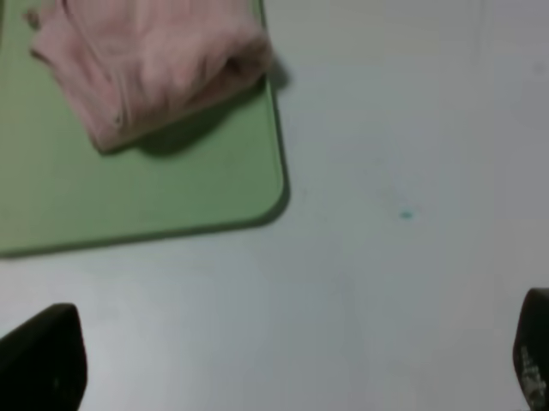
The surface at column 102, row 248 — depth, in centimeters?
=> About 40.6 cm
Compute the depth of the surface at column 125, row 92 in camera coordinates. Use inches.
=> About 15.8 in
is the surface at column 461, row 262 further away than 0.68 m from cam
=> Nope
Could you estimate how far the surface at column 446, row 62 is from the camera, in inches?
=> About 18.7 in
